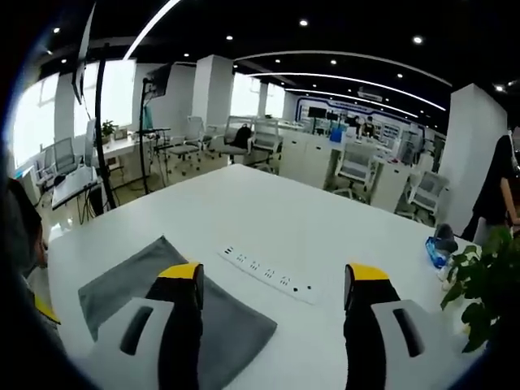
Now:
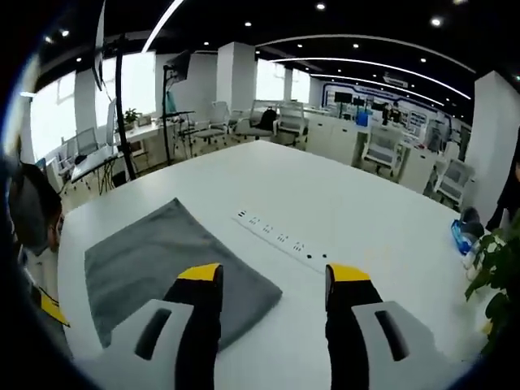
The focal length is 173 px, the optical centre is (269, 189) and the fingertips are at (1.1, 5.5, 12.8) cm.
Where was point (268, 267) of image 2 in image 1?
[260, 303]
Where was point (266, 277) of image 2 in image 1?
[260, 312]
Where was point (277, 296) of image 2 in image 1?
[271, 330]
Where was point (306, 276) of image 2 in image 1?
[296, 308]
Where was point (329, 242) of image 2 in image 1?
[312, 274]
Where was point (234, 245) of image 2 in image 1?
[226, 285]
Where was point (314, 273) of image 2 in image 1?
[303, 304]
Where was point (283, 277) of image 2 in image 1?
[275, 311]
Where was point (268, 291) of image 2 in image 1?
[264, 325]
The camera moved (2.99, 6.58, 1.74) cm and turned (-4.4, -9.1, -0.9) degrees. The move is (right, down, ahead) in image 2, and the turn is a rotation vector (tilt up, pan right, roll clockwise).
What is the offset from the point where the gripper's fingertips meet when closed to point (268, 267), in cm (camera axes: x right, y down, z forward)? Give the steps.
Match in image 1: (260, 303)
Lens distortion: too large to triangulate
Depth by eye ≈ 29.9 cm
Right of the camera ≈ -0.1 cm
Down from the camera ≈ 14.7 cm
Offset = (right, down, depth) - fingertips = (-0.1, 14.7, 29.9) - (1.1, 5.5, 12.8) = (-1.2, 9.2, 17.1) cm
Between the fingers? no
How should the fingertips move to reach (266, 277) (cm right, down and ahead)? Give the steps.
Match in image 1: (260, 312)
Lens distortion: too large to triangulate
Depth by eye ≈ 28.0 cm
Right of the camera ≈ -0.4 cm
Down from the camera ≈ 15.8 cm
Offset = (right, down, depth) - fingertips = (-0.4, 15.8, 28.0) - (1.1, 5.5, 12.8) = (-1.5, 10.3, 15.2) cm
Between the fingers? no
